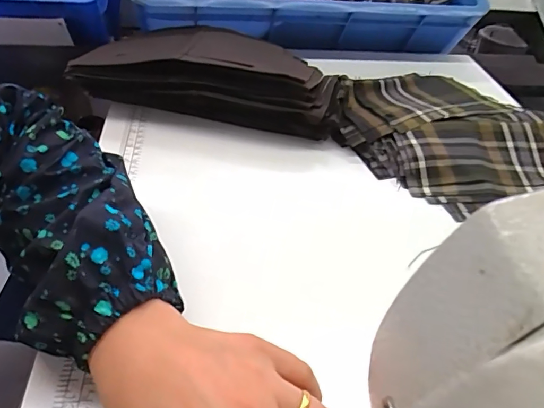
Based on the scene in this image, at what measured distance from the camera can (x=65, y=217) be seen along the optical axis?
0.891 feet

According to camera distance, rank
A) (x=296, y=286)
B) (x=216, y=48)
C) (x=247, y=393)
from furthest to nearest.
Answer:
(x=216, y=48) > (x=296, y=286) > (x=247, y=393)

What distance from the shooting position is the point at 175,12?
0.552 metres

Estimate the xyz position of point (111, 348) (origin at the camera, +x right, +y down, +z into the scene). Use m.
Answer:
(-0.087, 0.077, 0.228)

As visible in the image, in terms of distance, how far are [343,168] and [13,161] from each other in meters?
0.314

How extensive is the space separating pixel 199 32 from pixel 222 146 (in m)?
0.196

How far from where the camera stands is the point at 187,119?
48.0cm

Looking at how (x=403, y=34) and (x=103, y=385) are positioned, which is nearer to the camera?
(x=103, y=385)

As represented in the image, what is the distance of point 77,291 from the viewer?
0.233 metres

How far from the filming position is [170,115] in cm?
47.9

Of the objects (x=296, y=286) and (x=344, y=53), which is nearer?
(x=296, y=286)

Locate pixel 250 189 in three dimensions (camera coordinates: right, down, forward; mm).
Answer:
(-24, -17, 448)

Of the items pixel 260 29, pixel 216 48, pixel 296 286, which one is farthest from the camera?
pixel 260 29

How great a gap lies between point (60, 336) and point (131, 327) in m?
0.041

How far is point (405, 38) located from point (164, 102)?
41.8 centimetres

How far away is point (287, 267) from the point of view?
48.2cm

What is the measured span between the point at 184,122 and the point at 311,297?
0.804ft

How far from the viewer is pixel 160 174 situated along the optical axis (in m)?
0.449

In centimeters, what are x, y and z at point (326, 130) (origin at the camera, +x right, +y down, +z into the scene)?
(6.0, -8.2, 46.5)

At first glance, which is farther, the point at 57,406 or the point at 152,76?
the point at 152,76

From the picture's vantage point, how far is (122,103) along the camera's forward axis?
46.9 cm

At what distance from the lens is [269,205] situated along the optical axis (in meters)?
0.456

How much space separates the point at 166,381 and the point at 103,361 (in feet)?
0.128
